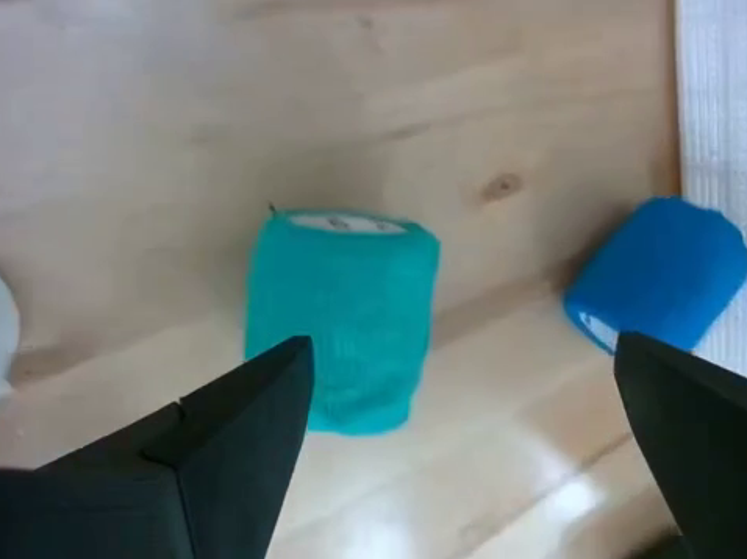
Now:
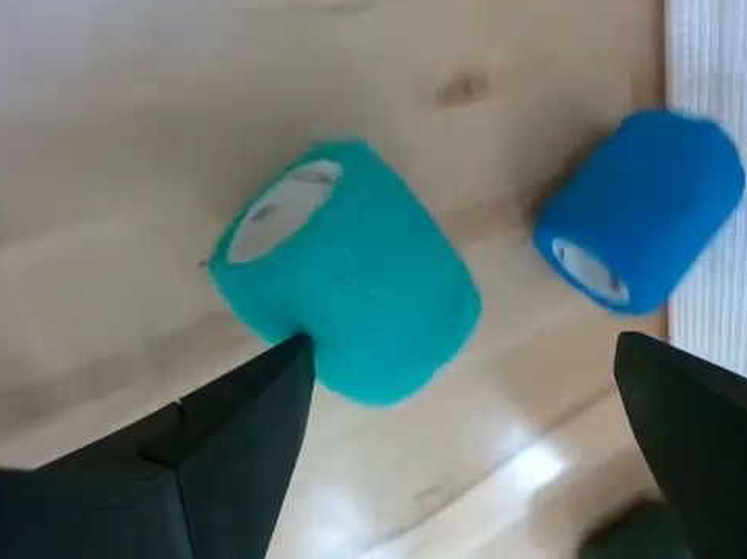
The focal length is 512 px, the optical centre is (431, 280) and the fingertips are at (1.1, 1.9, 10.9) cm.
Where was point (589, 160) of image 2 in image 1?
[611, 238]
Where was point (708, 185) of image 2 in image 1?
[717, 262]
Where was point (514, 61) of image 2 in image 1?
[545, 159]
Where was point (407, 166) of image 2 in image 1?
[453, 253]
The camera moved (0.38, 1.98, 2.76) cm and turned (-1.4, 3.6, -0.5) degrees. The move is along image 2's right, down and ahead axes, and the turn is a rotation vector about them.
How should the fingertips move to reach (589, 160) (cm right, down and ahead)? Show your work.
In image 1: (611, 238)
Lens distortion: small
Without the rotation = (611, 238) rotated by (1.4, -3.6, 0.5) degrees = (576, 228)
Shift in y = 228 - 160 = 68 px
Pixels from centre = 228 - 280 = -52 px
Depth = (focal length * move down - pixels from centre * move ahead) / shift = (512 * 1.98 - (-52) * 2.76) / 68 = (1013.76 - (-143.52)) / 68 = 1157.28 / 68 = 17.0 cm
Right of the camera = (x - centre x) * depth / focal length = (589 - 431) * 17.0 / 512 = 5.2 cm
Down from the camera = (y - centre y) * depth / focal length = (160 - 280) * 17.0 / 512 = -4.0 cm
From the fingertips = (right, down, depth) - fingertips = (5.2, -4.0, 17.0) - (1.1, 1.9, 10.9) = (4.1, -5.9, 6.1) cm
Is that point where the fingertips would close? no
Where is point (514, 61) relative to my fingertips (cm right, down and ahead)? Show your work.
In image 1: (545, 159)
Lens distortion: small
Without the rotation = (545, 159) rotated by (1.4, -3.6, 0.5) degrees = (513, 148)
Shift in y = 148 - 61 = 87 px
Pixels from centre = 148 - 280 = -132 px
Depth = (focal length * move down - pixels from centre * move ahead) / shift = (512 * 1.98 - (-132) * 2.76) / 87 = (1013.76 - (-364.32)) / 87 = 1378.08 / 87 = 15.8 cm
Right of the camera = (x - centre x) * depth / focal length = (514 - 431) * 15.8 / 512 = 2.6 cm
Down from the camera = (y - centre y) * depth / focal length = (61 - 280) * 15.8 / 512 = -6.8 cm
From the fingertips = (right, down, depth) - fingertips = (2.6, -6.8, 15.8) - (1.1, 1.9, 10.9) = (1.5, -8.7, 4.9) cm
Is that point where the fingertips would close? no
